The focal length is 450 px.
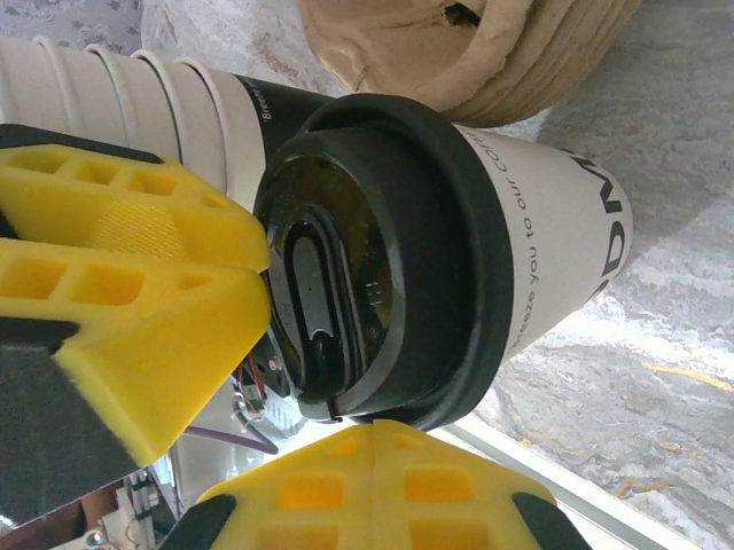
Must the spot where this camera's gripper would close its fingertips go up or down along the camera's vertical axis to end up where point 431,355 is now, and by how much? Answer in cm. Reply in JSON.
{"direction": "up", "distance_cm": 2.0}

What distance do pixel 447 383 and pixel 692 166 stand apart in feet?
0.403

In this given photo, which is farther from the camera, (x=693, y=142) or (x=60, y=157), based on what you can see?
(x=693, y=142)

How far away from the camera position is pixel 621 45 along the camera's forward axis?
159mm

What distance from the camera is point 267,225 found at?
0.122 meters

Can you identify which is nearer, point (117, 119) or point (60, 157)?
point (60, 157)

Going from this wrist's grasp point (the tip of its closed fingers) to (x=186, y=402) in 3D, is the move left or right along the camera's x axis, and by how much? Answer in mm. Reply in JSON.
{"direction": "left", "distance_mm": 37}

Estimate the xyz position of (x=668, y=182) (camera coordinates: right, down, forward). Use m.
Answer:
(0.105, -0.033, 0.156)

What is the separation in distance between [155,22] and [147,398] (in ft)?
1.901

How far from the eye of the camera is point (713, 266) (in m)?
0.150

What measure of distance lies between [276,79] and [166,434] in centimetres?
31.1

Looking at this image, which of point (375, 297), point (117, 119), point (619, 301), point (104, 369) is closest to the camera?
point (104, 369)

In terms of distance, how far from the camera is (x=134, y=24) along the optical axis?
60.6 centimetres

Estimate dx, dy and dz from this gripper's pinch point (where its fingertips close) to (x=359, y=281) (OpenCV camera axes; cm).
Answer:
(-0.3, -3.4, 0.4)

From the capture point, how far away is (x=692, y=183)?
0.493 ft

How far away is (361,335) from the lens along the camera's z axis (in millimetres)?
97

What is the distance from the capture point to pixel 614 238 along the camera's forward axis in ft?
0.477

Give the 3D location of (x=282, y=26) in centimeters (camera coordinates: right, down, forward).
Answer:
(-6.2, -17.9, 32.0)

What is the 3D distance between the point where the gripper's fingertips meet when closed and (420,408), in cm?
1.4

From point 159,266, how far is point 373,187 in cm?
4.4

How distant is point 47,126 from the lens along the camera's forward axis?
0.427ft

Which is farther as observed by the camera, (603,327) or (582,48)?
(603,327)

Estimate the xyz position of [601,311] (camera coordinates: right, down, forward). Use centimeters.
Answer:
(9.5, 1.4, 18.1)

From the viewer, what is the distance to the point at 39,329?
0.220 ft

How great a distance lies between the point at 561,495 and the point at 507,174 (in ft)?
0.584

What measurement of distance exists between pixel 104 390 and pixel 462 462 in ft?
0.194

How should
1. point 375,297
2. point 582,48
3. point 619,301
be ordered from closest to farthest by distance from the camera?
point 375,297 → point 582,48 → point 619,301
